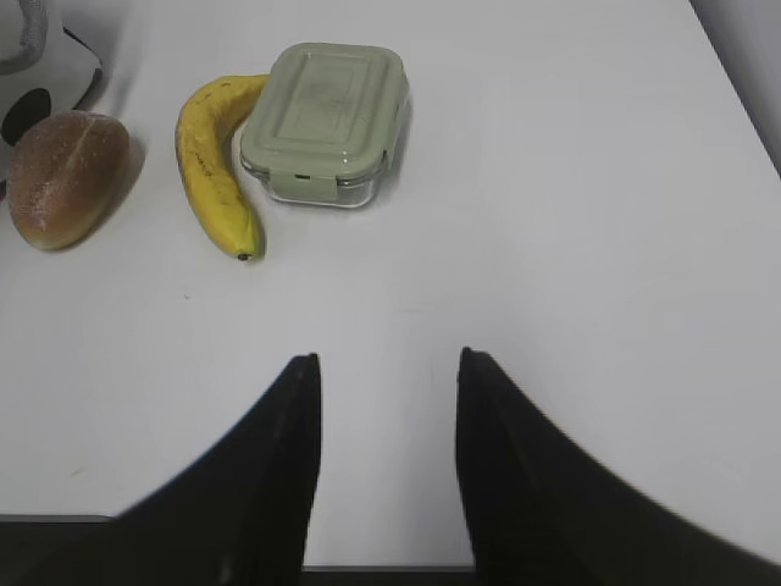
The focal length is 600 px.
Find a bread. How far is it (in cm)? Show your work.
Location: (68, 161)
Edges: (42, 248), (84, 112)
Apparent size = sqrt((84 - 42)^2 + (248 - 112)^2) = 142 px
Actual size ≈ 9.9 cm
Depth = focal length * actual size / apparent size = 600 * 9.9 / 142 = 41.8 cm
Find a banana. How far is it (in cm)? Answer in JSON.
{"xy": [210, 116], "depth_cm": 43.9}
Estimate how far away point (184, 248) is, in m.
0.423
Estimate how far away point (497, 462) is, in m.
0.086
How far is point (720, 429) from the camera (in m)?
0.346
